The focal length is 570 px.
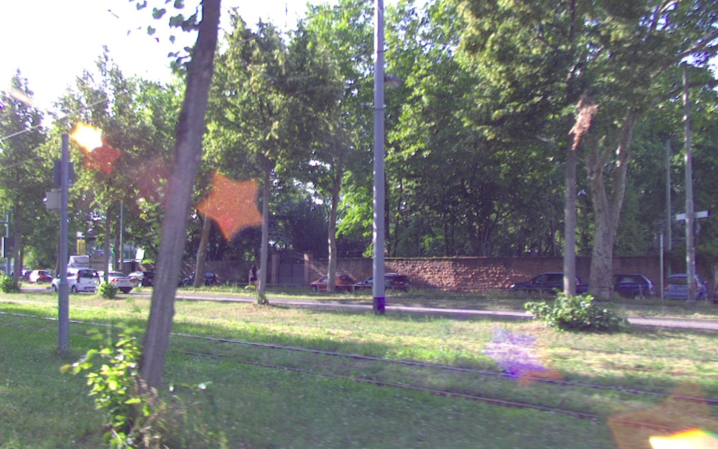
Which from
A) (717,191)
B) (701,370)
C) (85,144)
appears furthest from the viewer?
(717,191)

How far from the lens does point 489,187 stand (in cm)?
3588

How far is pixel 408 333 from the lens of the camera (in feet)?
42.3

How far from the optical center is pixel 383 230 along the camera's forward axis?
16.2 meters

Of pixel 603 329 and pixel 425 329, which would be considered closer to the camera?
pixel 603 329

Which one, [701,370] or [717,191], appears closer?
[701,370]

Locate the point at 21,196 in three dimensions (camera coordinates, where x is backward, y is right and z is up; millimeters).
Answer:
(-29029, -17973, 1494)

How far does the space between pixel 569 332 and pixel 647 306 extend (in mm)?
13712

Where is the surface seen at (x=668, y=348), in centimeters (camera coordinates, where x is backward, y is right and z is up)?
(-1020, 517, -205)

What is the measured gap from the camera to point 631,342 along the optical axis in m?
11.2

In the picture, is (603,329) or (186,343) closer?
(186,343)

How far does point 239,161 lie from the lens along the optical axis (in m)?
20.0

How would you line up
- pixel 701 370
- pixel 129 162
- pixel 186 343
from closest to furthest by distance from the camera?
pixel 701 370
pixel 186 343
pixel 129 162

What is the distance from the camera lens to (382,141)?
3276 cm

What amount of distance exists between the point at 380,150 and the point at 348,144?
13958mm

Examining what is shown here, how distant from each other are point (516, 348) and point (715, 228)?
49092 mm

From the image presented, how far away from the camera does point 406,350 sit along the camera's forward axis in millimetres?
9588

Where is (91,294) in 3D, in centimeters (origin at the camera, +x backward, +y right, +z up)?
(-2959, -1445, -366)

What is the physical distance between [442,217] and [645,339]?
91.7 ft

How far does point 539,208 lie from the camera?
37230 mm

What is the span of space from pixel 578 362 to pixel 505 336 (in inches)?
125

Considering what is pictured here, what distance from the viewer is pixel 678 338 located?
11674mm

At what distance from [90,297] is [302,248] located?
34722 mm
